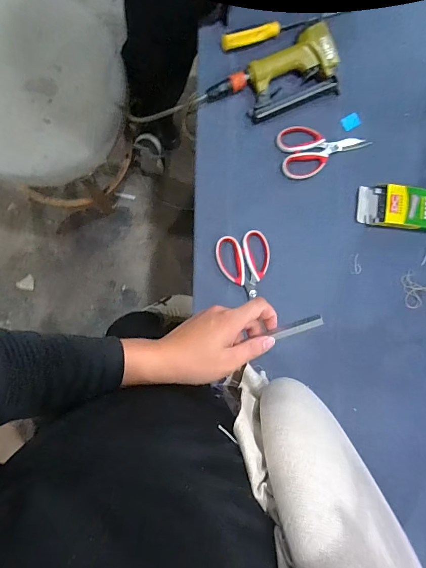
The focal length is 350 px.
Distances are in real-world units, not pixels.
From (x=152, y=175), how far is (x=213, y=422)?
3.675ft

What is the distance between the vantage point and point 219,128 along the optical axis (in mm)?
671

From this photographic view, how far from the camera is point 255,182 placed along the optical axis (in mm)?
678

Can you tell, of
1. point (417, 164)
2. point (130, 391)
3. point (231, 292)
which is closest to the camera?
point (130, 391)

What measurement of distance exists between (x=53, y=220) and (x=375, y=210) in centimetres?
114.6

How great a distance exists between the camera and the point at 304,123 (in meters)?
0.699

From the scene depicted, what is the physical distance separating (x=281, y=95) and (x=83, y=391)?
2.047 ft

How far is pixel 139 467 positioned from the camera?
0.326 m

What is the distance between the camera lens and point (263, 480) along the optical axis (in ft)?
1.178

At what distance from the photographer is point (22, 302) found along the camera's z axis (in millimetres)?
1333

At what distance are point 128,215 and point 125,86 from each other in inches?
23.02

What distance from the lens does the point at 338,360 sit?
696 mm

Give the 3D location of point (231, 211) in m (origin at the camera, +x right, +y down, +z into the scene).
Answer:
(0.036, -0.137, 0.671)

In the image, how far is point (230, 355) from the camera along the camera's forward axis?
0.391 metres

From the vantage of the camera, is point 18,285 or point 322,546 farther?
point 18,285

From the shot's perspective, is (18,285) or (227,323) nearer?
(227,323)

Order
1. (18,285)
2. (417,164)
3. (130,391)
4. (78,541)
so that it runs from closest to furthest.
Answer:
(78,541)
(130,391)
(417,164)
(18,285)

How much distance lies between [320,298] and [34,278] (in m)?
1.112

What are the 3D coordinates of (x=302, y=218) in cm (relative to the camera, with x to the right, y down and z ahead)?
(17.7, -12.9, 70.0)

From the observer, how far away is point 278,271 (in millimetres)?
687

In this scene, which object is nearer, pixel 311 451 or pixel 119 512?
pixel 119 512

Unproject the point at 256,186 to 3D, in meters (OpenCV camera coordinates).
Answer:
(0.083, -0.188, 0.678)

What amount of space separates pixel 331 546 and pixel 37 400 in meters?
0.282
